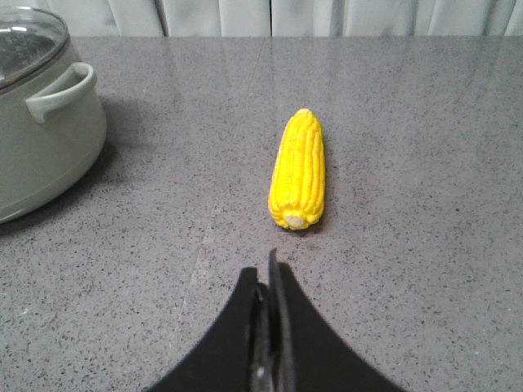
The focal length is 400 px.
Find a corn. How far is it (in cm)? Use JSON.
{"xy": [297, 193], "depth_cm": 35.2}
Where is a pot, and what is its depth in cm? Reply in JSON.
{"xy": [53, 126], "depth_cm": 37.2}
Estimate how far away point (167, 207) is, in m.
0.41
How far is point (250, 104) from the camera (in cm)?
55.2
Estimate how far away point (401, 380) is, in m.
0.28
